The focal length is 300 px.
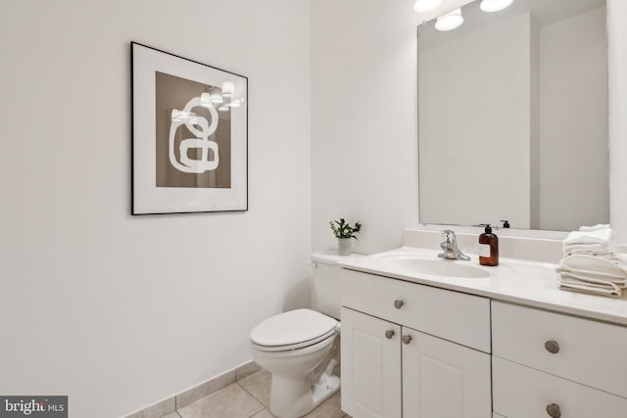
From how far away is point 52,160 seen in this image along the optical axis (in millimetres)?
1259

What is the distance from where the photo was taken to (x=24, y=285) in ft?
3.96

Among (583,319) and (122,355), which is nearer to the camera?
(583,319)

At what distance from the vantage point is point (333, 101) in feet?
6.93

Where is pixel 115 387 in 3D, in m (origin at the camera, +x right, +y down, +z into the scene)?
(-0.93, 0.83, 1.41)

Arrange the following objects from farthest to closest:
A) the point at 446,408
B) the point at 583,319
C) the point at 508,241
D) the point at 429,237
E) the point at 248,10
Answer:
the point at 248,10 > the point at 429,237 > the point at 508,241 > the point at 446,408 > the point at 583,319

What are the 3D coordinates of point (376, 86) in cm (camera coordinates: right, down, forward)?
(39, -75, 185)

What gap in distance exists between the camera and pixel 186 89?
1.60 meters

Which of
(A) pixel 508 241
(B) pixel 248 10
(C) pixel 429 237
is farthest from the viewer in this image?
(B) pixel 248 10

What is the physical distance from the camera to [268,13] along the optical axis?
2012 mm

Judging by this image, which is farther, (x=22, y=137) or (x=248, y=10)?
(x=248, y=10)

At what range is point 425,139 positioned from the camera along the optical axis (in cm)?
165

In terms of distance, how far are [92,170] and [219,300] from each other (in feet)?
3.08

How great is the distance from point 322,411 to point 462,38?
2.04m

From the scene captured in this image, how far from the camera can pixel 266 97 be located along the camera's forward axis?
6.61ft

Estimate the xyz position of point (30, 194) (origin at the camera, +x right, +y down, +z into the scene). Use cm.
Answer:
(-113, -6, 121)

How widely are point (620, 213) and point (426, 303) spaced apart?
80 cm

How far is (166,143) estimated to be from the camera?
1540 millimetres

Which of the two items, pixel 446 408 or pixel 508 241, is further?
pixel 508 241

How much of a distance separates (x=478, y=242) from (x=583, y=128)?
0.59 metres

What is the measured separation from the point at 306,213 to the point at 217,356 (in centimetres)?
109

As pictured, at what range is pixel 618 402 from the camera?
0.73 m

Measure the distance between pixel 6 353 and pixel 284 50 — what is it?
7.08 feet
